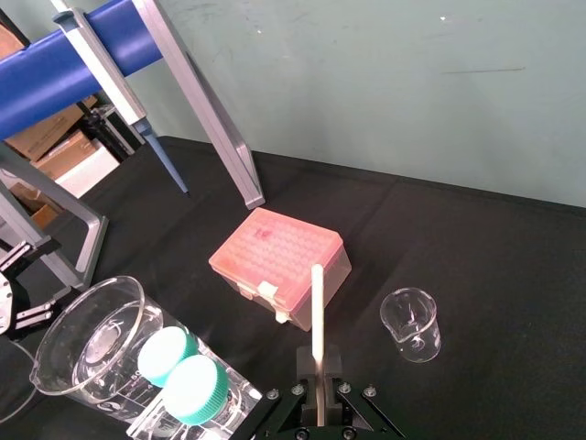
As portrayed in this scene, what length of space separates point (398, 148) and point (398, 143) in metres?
0.013

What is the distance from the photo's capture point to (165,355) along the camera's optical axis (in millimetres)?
216

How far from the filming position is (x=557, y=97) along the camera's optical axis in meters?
0.516

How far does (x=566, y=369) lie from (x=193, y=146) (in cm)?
65.9

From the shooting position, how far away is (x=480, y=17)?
0.502 metres

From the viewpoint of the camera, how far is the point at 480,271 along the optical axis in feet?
1.013

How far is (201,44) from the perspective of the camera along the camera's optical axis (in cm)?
93.6

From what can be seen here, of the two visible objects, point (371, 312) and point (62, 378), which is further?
point (371, 312)

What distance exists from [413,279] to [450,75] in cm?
42.2

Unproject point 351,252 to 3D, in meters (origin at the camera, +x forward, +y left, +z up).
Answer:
(0.380, -0.057, -0.028)

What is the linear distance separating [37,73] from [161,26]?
148 mm

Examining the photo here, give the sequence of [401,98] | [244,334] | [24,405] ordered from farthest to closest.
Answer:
[401,98]
[24,405]
[244,334]

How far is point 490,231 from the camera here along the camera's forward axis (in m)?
0.331

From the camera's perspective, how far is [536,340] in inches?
10.17

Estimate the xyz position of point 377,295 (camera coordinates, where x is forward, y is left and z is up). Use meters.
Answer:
(0.333, -0.075, -0.064)

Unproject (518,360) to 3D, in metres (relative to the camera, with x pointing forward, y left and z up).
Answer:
(0.254, -0.158, -0.096)

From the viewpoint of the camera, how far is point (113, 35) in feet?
1.268

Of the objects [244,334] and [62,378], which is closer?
[62,378]

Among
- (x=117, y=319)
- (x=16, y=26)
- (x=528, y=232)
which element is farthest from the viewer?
(x=16, y=26)

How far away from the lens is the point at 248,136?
44.61 inches

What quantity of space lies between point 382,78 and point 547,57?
26.6 cm

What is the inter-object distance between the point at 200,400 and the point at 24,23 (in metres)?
2.135
